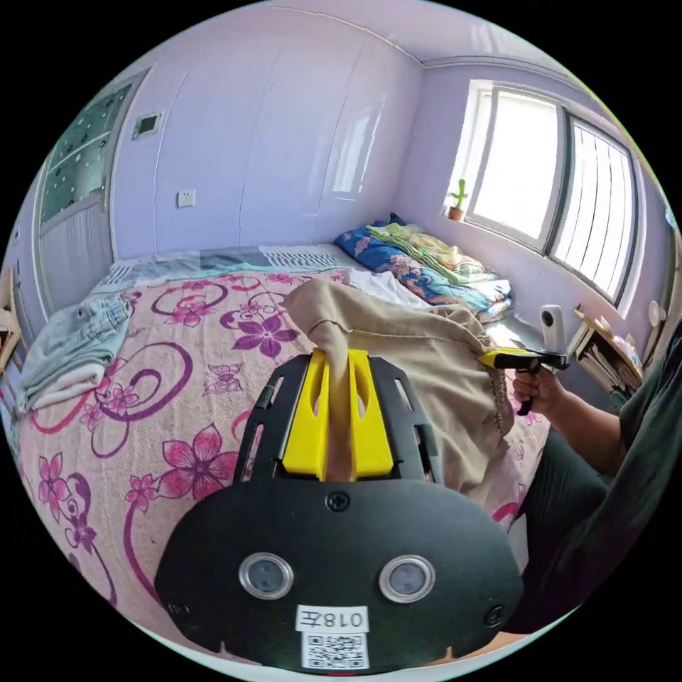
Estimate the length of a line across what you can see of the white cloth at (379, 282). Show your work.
True size ~ 52.2 cm
Edge pixels: (346, 269), (425, 301)
Size in pixels = sqrt((425 - 346)**2 + (301 - 269)**2) = 85 px
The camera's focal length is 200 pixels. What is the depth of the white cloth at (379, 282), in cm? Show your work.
Distance = focal length * true size / size in pixels = 200 * 52.2 / 85 = 122.8 cm
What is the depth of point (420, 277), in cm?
135.0
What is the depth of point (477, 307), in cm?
113.1
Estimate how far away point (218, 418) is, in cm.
40.5
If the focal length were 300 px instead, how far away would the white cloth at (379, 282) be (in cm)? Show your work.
Distance = focal length * true size / size in pixels = 300 * 52.2 / 85 = 184.2 cm
